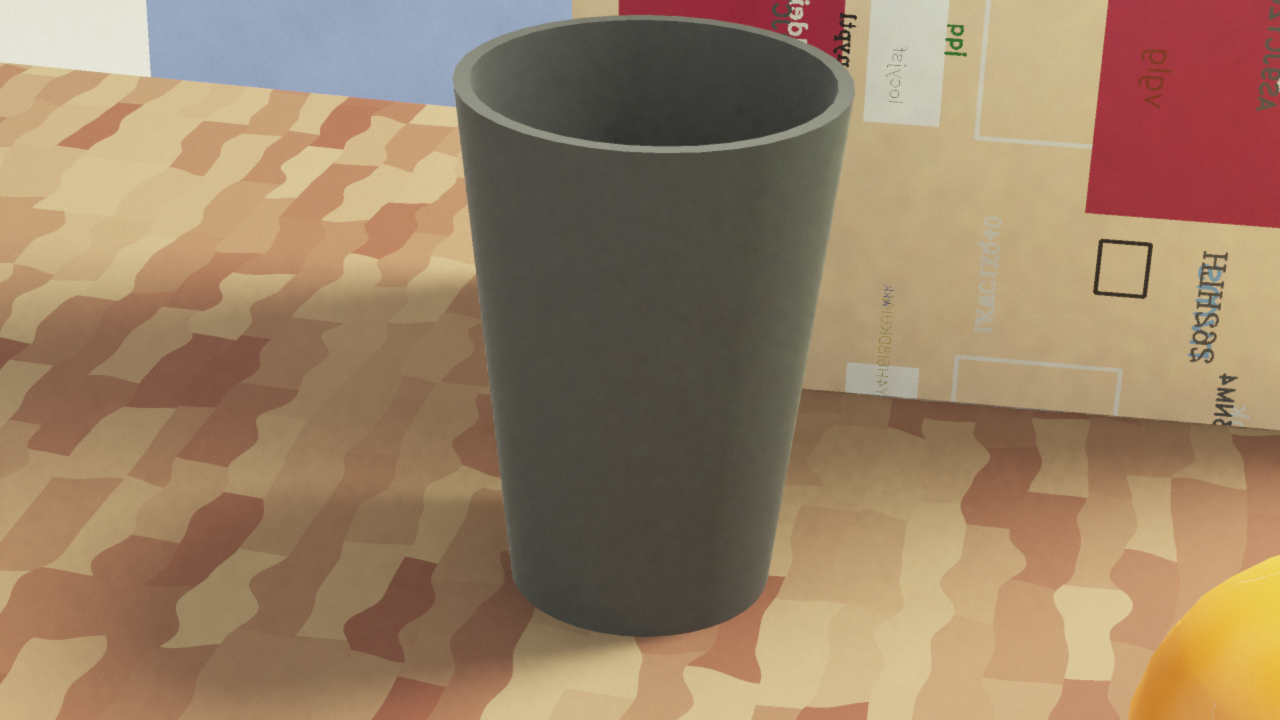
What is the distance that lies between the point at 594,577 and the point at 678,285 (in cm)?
6.7

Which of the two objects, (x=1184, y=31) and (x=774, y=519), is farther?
(x=1184, y=31)

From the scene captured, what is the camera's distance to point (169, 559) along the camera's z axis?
512 mm

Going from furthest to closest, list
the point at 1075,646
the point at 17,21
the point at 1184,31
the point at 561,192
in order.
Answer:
the point at 17,21 → the point at 1184,31 → the point at 1075,646 → the point at 561,192

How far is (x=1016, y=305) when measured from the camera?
0.569 metres

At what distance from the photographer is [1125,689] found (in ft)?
1.568

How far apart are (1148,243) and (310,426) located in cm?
18.8

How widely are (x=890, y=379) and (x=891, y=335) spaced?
1.1 centimetres

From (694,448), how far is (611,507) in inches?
0.78

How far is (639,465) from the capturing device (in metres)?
0.469

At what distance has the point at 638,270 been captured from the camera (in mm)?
447

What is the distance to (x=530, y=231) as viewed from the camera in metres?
0.451

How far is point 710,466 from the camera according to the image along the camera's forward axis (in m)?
0.472

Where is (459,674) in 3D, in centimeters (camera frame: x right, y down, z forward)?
(-3.4, 5.9, 47.7)

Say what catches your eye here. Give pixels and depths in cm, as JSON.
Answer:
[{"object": "cup", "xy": [647, 300], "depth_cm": 45.0}]

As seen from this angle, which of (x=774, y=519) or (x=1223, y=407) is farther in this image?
(x=1223, y=407)

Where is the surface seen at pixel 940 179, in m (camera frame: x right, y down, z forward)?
(0.065, -0.039, 0.558)

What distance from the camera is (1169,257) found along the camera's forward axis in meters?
0.559
